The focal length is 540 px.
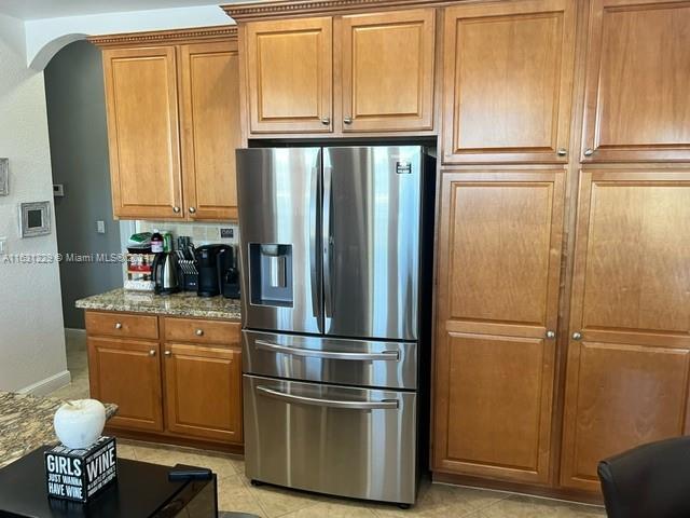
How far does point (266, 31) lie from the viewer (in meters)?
2.50

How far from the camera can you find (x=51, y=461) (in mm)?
1095

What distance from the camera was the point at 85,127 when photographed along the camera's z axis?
15.7 feet

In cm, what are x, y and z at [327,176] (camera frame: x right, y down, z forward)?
(-8, -36, 236)

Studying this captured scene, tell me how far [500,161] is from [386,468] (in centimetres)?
149

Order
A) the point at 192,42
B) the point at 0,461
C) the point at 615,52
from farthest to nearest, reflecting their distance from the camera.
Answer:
the point at 192,42
the point at 615,52
the point at 0,461

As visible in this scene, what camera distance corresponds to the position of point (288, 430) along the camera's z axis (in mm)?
2592

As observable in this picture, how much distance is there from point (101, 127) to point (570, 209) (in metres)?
4.04

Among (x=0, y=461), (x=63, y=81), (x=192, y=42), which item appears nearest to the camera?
(x=0, y=461)

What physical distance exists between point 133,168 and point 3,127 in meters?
1.04

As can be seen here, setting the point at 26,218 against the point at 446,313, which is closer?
the point at 446,313

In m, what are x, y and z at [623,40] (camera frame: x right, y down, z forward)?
(1.13, -0.88, 2.18)

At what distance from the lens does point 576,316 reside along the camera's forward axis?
93.9 inches

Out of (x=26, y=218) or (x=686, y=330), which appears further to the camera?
(x=26, y=218)

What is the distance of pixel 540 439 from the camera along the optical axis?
2.50 m

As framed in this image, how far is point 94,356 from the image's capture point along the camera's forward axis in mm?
3057

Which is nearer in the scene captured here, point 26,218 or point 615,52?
point 615,52

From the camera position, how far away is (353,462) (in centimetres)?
253

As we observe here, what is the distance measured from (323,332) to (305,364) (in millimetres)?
179

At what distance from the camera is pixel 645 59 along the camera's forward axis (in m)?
2.17

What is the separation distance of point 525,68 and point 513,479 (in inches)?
74.1

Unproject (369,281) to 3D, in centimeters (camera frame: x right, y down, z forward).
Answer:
(11, 10, 239)

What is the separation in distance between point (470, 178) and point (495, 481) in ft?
4.93
